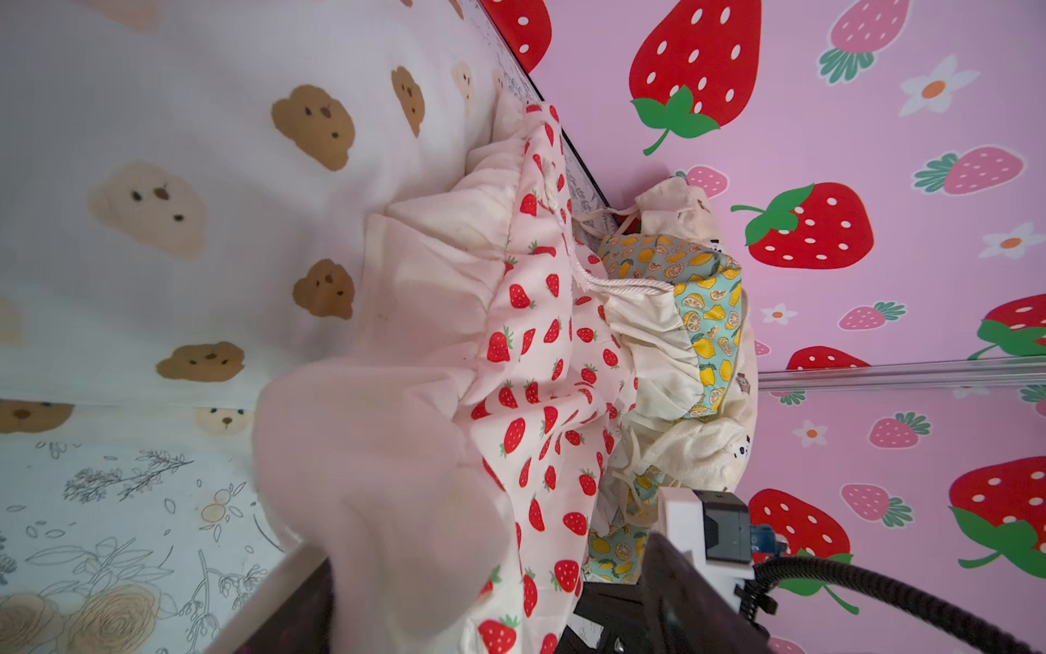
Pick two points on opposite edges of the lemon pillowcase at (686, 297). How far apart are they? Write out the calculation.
Actual size ≈ 17.4 cm
Edges: (655, 234), (729, 381)
Size in pixels = √((729 − 655)² + (381 − 234)²) = 165 px
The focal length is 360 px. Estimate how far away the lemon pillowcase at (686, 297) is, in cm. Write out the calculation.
Distance = focal length × actual size ÷ size in pixels = 360 × 17.4 ÷ 165 = 38.0 cm
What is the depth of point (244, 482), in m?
0.259
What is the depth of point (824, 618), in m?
0.631
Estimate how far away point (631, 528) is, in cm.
45.6
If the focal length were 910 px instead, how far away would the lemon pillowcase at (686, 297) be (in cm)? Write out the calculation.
Distance = focal length × actual size ÷ size in pixels = 910 × 17.4 ÷ 165 = 96.0 cm
